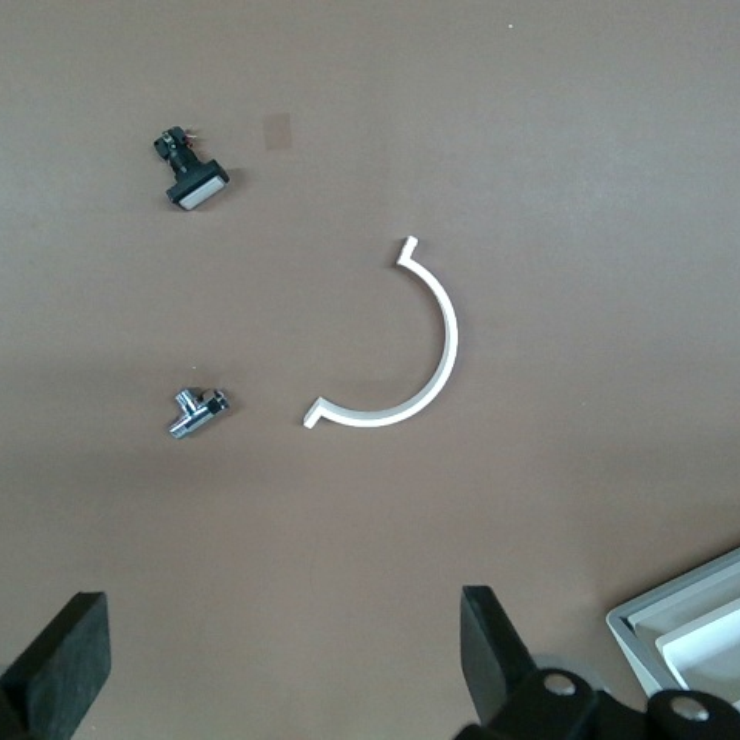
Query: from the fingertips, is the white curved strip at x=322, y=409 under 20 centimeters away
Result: no
